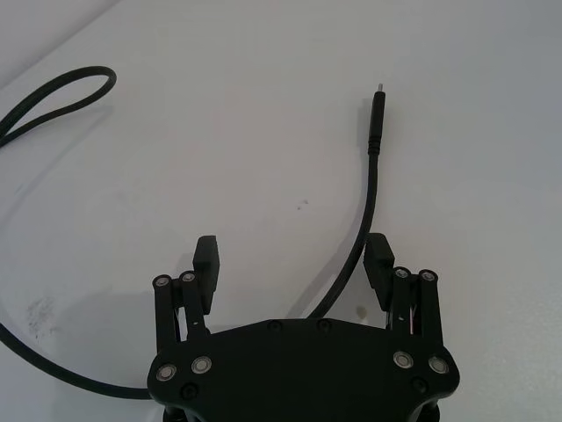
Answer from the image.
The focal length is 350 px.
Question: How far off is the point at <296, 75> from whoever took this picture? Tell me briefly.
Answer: Somewhere near 26.7cm.

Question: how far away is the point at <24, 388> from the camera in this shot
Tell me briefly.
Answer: I'd say 18.2cm.

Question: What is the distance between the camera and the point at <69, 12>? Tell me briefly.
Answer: About 30.6cm.

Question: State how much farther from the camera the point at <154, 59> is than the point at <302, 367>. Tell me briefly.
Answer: by 18.8cm

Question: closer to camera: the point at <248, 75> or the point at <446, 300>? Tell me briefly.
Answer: The point at <446, 300> is in front.

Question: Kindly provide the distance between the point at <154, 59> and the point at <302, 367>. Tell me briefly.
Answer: Estimated: 27.6cm.

